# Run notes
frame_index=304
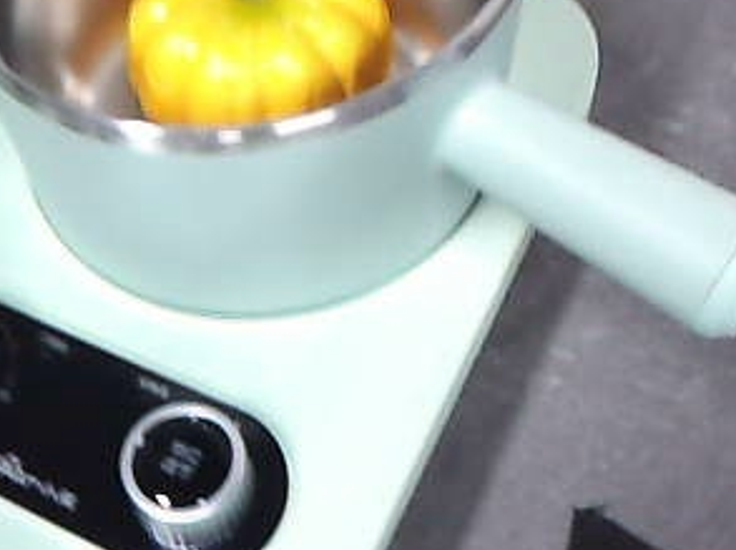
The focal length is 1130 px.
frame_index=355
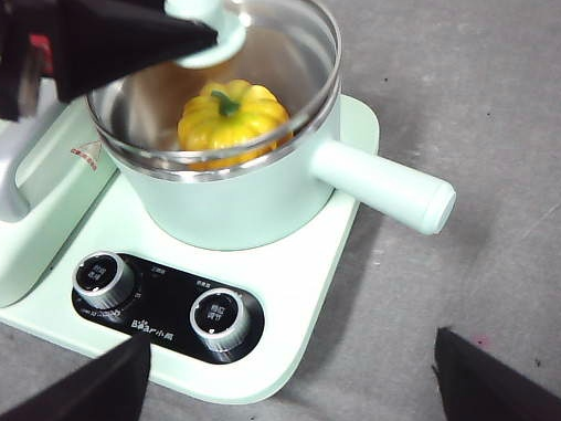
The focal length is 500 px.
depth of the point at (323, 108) 11 in.
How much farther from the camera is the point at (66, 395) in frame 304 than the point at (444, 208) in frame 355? 2 in.
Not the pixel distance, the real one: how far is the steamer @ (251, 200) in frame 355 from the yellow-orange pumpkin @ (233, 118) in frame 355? 3 in.
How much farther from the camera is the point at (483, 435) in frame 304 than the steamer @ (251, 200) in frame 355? 3 in.
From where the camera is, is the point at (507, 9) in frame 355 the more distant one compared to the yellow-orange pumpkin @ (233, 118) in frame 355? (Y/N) Y.
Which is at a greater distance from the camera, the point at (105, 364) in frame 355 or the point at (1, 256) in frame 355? The point at (1, 256) in frame 355.
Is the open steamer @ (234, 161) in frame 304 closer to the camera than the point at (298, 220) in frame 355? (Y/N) Y.
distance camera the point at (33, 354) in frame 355 15 in.
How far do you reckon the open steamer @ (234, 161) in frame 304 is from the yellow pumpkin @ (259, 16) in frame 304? 3 in.
